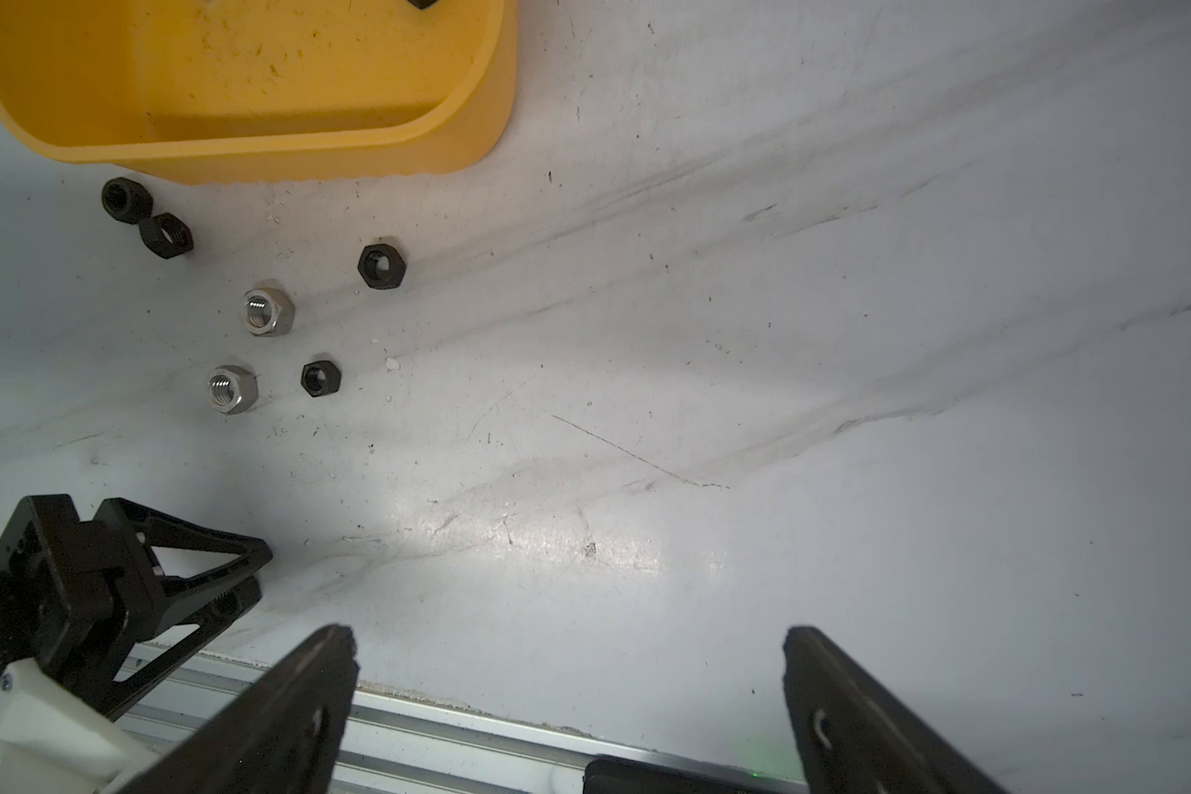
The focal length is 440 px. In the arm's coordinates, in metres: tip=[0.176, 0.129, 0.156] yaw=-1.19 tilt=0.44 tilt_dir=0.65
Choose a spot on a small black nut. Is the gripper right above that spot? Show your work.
Small black nut: pixel (124, 196)
Where the gripper would land: (605, 488)
Gap right in the picture ≈ -0.286 m
Gap up in the picture ≈ 0.153 m
Picture right, in the arm's axes = (cos(yaw), sin(yaw)) = (cos(-1.19), sin(-1.19)) = (0.372, -0.928)
Picture up, in the arm's axes = (-sin(yaw), cos(yaw)) = (0.928, 0.372)
Move = gap right × picture right + gap up × picture up = -0.286 × (0.372, -0.928) + 0.153 × (0.928, 0.372) = (0.036, 0.322) m
New position = tip + move = (0.176, 0.129) + (0.036, 0.322) = (0.212, 0.451) m
Distance to move = √(0.036² + 0.322²) = 0.324 m
Lined up (within 0.02 m)? 0.324 ≥ 0.02, so no
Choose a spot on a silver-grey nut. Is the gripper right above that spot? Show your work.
Silver-grey nut: pixel (230, 384)
Where the gripper would land: (605, 488)
Gap right in the picture ≈ -0.221 m
Gap up in the picture ≈ 0.050 m
Picture right, in the arm's axes = (cos(yaw), sin(yaw)) = (cos(-1.19), sin(-1.19)) = (0.372, -0.928)
Picture up, in the arm's axes = (-sin(yaw), cos(yaw)) = (0.928, 0.372)
Move = gap right × picture right + gap up × picture up = -0.221 × (0.372, -0.928) + 0.050 × (0.928, 0.372) = (-0.036, 0.224) m
New position = tip + move = (0.176, 0.129) + (-0.036, 0.224) = (0.140, 0.353) m
Distance to move = √((-0.036)² + 0.224²) = 0.227 m
Lined up (within 0.02 m)? 0.227 ≥ 0.02, so no
